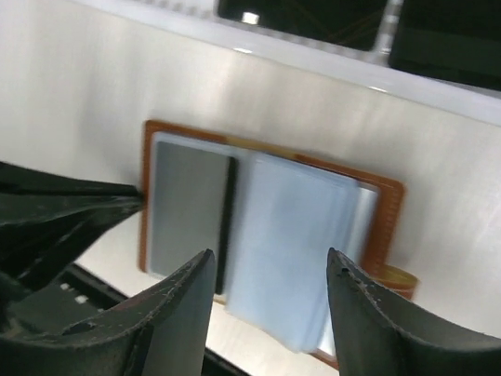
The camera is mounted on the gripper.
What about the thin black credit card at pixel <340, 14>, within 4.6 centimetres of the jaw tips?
no
